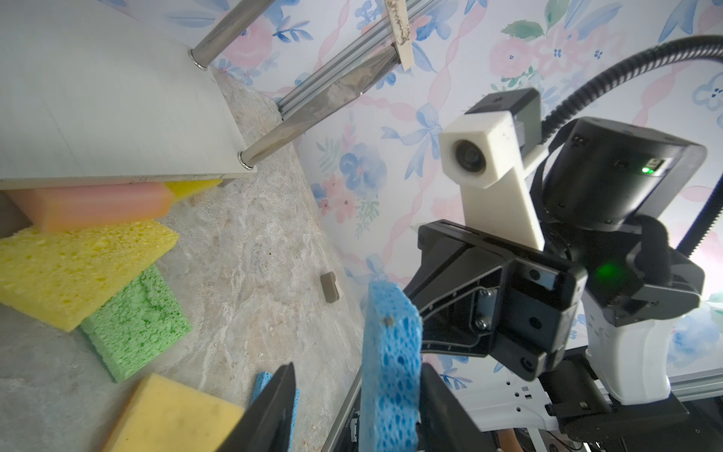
Where along the depth axis is the spot at pixel (246,298), counting from the camera? Give it in centimeters. Answer in a sentence.
Along the camera's viewing axis, the spot at pixel (246,298) is 39 centimeters out.
What distance is there between the spot at pixel (366,369) and the spot at pixel (504,265)? Give it in centimeters. Answer in a sentence.
The spot at pixel (366,369) and the spot at pixel (504,265) sit about 10 centimeters from each other.
Is the spot at pixel (366,369) or is the spot at pixel (162,98) the farther one from the camera? Answer in a sentence.
Out of the spot at pixel (366,369) and the spot at pixel (162,98), the one further from the camera is the spot at pixel (162,98).
Looking at this photo, what's the depth of the spot at pixel (316,162)? Give it in centimeters. Answer in a sentence.
Relative to the camera, the spot at pixel (316,162) sits at a depth of 80 centimeters.
Estimate depth: the spot at pixel (167,333). Give it in centimeters. Answer in a sentence.
Relative to the camera, the spot at pixel (167,333) sits at a depth of 26 centimeters.
Which sits closer to the camera, the spot at pixel (354,238) or the spot at pixel (504,265), in this frame? Answer in a sentence.
In the depth comparison of the spot at pixel (354,238) and the spot at pixel (504,265), the closer one is the spot at pixel (504,265).
Can you estimate how far the spot at pixel (246,298) is from the spot at pixel (354,238)? Give it in centimeters. Answer in a sentence.
The distance from the spot at pixel (354,238) to the spot at pixel (246,298) is 44 centimeters.
